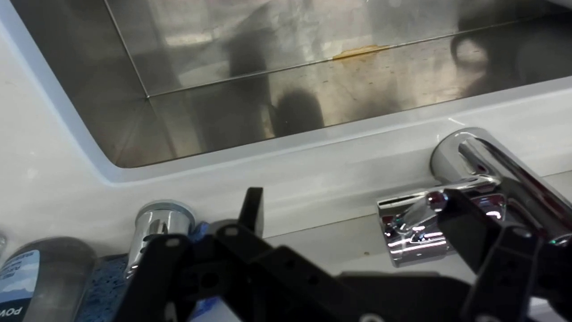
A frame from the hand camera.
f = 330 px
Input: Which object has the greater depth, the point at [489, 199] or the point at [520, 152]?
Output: The point at [520, 152], I'd say.
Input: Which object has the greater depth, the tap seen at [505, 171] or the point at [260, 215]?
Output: The tap seen at [505, 171], I'd say.
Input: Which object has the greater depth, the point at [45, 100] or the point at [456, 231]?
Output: The point at [45, 100], I'd say.
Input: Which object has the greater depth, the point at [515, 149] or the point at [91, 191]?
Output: The point at [515, 149], I'd say.
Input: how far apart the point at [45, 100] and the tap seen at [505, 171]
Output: Around 0.301 m, point to point.
